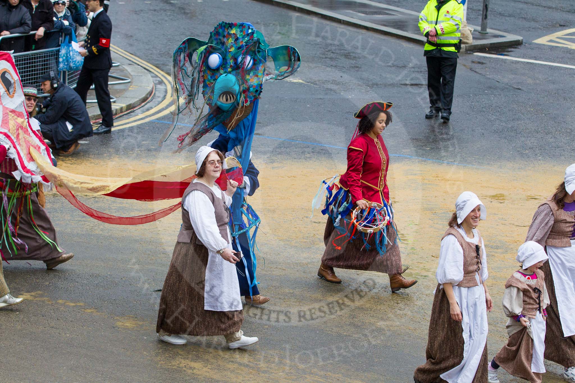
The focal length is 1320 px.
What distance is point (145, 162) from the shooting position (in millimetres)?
19016

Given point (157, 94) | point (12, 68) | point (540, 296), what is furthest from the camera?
point (157, 94)

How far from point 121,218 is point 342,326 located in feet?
6.93

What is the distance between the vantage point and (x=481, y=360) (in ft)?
30.4

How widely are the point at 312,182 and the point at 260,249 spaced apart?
3.95m

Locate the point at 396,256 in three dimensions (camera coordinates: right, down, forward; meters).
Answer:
(1.03, 0.62, 12.55)

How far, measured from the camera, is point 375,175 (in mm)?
12539

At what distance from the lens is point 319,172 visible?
1895cm

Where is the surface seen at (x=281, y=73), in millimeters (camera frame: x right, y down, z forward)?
(-54, -1045, 11742)

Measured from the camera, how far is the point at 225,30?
1122 cm

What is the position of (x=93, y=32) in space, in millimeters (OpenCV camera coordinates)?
(-3152, -2576, 21437)

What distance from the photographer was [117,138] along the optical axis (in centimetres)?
2102

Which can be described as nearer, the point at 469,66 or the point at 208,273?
the point at 208,273

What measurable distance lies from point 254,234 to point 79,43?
1284cm

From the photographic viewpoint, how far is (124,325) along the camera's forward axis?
10.7 m

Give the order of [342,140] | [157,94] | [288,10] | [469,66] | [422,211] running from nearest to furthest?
1. [422,211]
2. [342,140]
3. [157,94]
4. [469,66]
5. [288,10]

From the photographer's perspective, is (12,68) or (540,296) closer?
(540,296)

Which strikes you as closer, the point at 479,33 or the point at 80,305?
the point at 80,305

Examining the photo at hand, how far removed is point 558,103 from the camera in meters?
25.7

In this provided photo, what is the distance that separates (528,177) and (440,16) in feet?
17.3

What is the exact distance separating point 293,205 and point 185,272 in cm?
682

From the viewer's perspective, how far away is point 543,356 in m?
9.90

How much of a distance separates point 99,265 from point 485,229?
192 inches
